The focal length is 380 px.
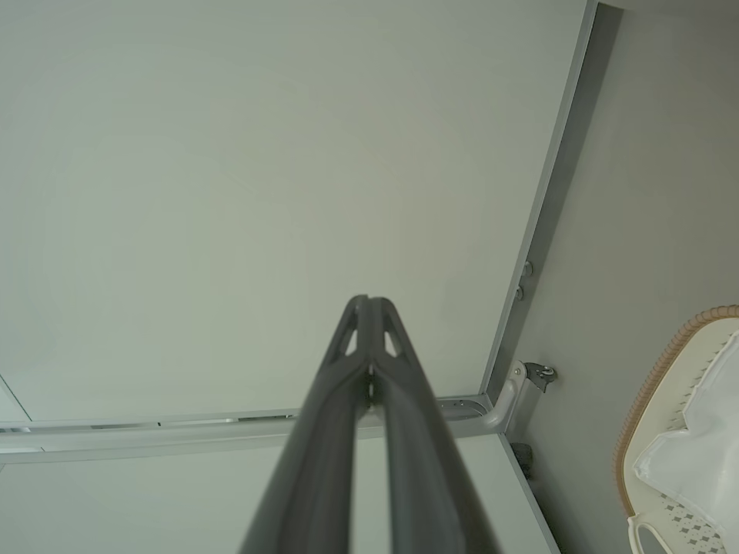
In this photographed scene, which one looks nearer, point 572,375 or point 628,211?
point 628,211

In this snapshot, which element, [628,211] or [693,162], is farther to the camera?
[628,211]

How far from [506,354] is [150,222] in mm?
888

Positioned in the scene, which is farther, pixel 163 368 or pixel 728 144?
pixel 163 368

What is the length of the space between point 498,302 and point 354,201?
413mm

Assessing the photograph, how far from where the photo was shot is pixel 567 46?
60.2 cm

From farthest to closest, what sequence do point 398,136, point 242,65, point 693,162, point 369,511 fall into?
point 369,511 > point 398,136 > point 242,65 > point 693,162

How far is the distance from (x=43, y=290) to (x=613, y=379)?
1075 mm

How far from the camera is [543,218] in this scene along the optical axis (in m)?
0.85

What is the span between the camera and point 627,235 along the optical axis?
619mm

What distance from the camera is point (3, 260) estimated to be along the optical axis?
2.189ft

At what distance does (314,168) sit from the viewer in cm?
66.3

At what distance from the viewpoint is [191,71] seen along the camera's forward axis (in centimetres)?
56.2

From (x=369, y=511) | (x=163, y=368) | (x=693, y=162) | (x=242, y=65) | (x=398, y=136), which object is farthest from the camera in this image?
(x=163, y=368)

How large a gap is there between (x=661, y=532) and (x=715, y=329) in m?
0.24

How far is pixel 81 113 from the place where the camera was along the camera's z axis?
0.57 m

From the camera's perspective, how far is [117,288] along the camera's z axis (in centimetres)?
72.9

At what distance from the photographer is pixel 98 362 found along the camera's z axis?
0.83m

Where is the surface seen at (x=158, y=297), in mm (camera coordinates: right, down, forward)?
(-427, 42, 749)

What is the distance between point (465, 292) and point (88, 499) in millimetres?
890

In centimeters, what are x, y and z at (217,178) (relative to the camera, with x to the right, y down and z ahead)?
(-26.5, -17.1, 64.9)

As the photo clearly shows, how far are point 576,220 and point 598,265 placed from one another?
10.4cm

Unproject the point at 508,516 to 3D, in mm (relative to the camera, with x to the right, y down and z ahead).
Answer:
(275, 476, 751)
